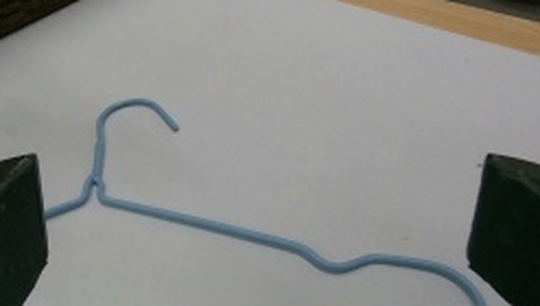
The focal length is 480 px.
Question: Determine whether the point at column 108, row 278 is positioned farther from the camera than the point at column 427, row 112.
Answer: no

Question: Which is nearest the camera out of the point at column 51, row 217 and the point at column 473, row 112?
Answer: the point at column 51, row 217

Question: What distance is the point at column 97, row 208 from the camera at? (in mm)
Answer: approx. 278 mm

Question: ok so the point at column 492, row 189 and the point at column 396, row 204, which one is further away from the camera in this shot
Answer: the point at column 396, row 204

